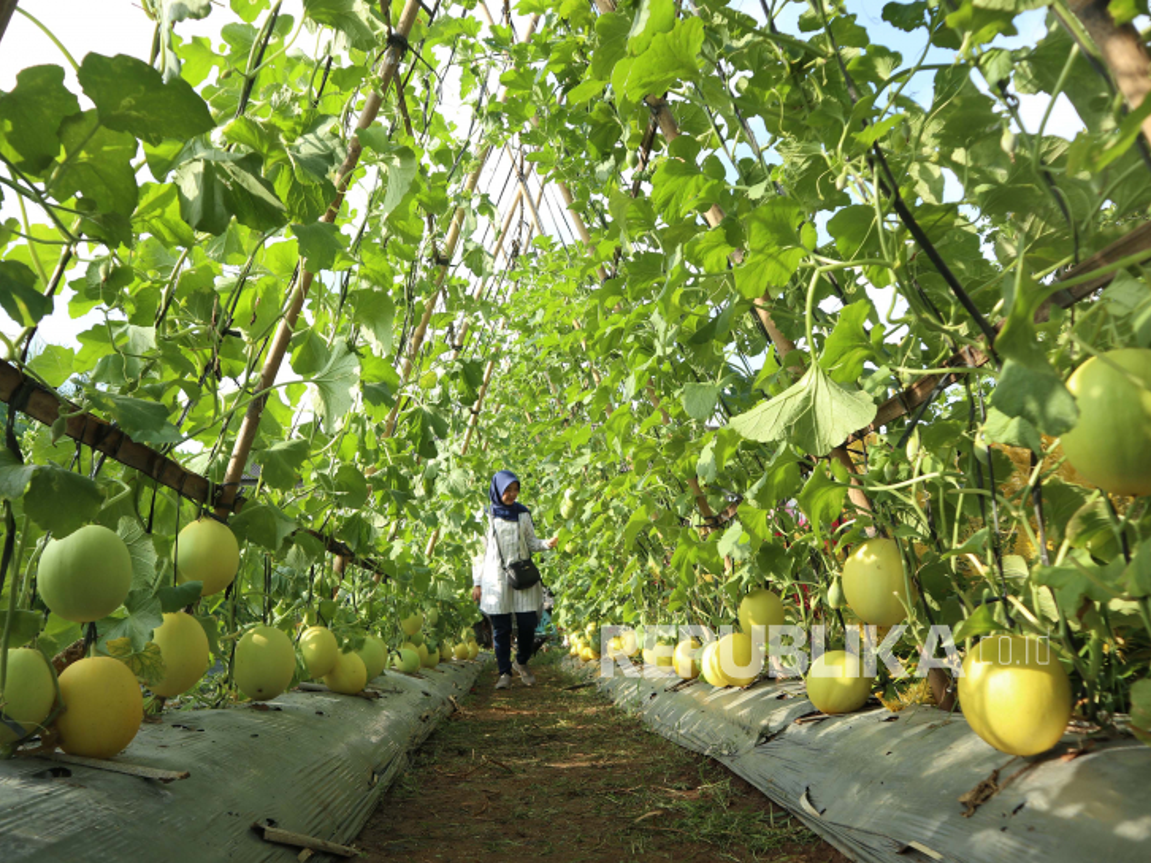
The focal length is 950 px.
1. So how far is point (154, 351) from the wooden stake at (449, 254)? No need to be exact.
approximately 2.7 m
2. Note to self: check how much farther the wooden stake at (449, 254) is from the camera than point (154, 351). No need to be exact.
approximately 2.5 m
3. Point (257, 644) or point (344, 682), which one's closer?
point (257, 644)
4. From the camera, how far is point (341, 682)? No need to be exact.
approximately 3.5 m
